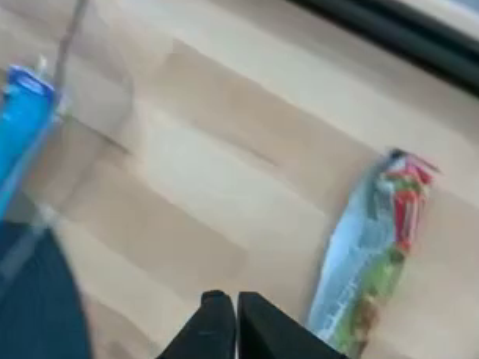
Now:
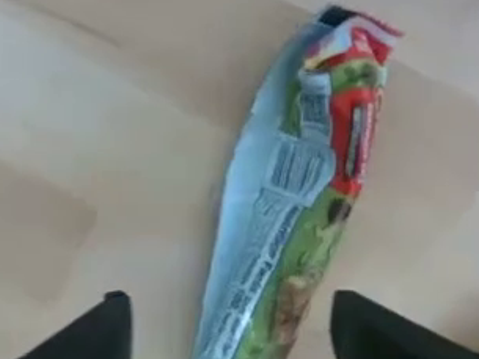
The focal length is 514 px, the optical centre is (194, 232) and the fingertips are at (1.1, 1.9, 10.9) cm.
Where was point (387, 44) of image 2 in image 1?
[428, 174]
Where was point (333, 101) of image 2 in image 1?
[395, 196]
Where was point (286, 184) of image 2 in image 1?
[366, 245]
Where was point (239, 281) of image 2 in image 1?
[334, 297]
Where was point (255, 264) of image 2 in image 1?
[344, 288]
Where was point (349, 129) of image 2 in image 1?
[403, 212]
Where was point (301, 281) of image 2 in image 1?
[373, 299]
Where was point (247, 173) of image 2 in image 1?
[342, 238]
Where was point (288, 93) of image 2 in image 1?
[369, 194]
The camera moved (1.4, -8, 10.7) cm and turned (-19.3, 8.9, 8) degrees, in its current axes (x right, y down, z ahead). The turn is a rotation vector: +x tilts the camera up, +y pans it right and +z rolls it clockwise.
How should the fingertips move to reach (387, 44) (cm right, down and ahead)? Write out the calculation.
Match in image 1: (428, 174)
Lens distortion: small
With the camera's turn undone = (428, 174) rotated by (19.3, -8.9, -8) degrees = (334, -36)
Disparity in y = -36 - 44 = -80 px
Pixels from centre = -36 - 232 = -268 px
Depth = (focal length * move down - pixels from centre * move ahead) / disparity = (514 * (-8) - (-268) * 10.7) / (-80) = (-4112 - (-2867.6)) / (-80) = -1244.4 / (-80) = 15.6 cm
Right of the camera = (x - centre x) * depth / focal length = (387 - 194) * 15.6 / 514 = 5.9 cm
Down from the camera = (y - centre y) * depth / focal length = (44 - 232) * 15.6 / 514 = -5.7 cm
From the fingertips = (right, down, depth) - fingertips = (5.9, -5.7, 15.6) - (1.1, 1.9, 10.9) = (4.8, -7.6, 4.7) cm
Between the fingers? no
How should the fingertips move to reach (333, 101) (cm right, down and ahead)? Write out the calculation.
Match in image 1: (395, 196)
Lens distortion: small
With the camera's turn undone = (395, 196) rotated by (19.3, -8.9, -8) degrees = (301, -7)
Disparity in y = -7 - 101 = -108 px
Pixels from centre = -7 - 232 = -239 px
Depth = (focal length * move down - pixels from centre * move ahead) / disparity = (514 * (-8) - (-239) * 10.7) / (-108) = (-4112 - (-2557.3)) / (-108) = -1554.7 / (-108) = 14.4 cm
Right of the camera = (x - centre x) * depth / focal length = (333 - 194) * 14.4 / 514 = 3.9 cm
Down from the camera = (y - centre y) * depth / focal length = (101 - 232) * 14.4 / 514 = -3.7 cm
From the fingertips = (right, down, depth) - fingertips = (3.9, -3.7, 14.4) - (1.1, 1.9, 10.9) = (2.8, -5.6, 3.5) cm
Between the fingers? no
